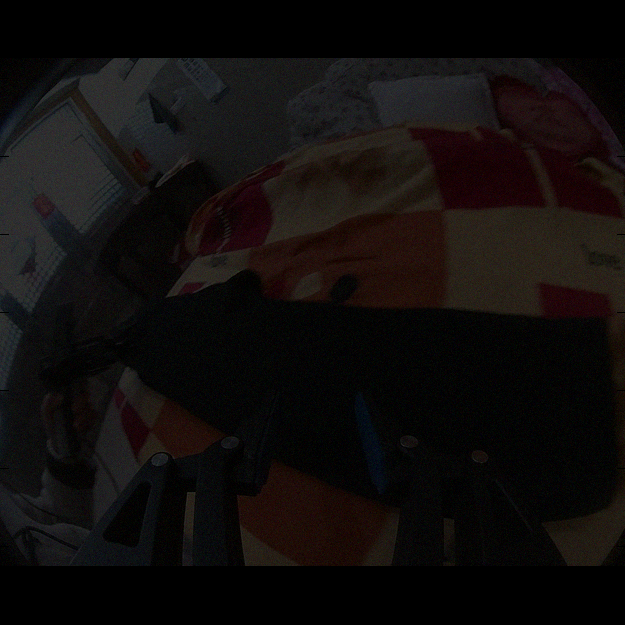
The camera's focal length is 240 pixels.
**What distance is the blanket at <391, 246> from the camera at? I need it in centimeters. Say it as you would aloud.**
Twenty-one centimetres.

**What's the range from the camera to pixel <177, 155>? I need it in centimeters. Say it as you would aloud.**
One hundred twenty-seven centimetres.

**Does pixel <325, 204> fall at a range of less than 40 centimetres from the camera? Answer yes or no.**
Yes.

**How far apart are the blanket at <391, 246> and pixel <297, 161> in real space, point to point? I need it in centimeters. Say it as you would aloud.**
Thirty-three centimetres.

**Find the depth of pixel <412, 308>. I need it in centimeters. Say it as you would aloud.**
Fifteen centimetres.

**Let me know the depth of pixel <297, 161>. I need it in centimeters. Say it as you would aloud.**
Thirty-nine centimetres.

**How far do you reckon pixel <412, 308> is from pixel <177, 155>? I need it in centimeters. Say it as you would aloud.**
Two hundred twelve centimetres.

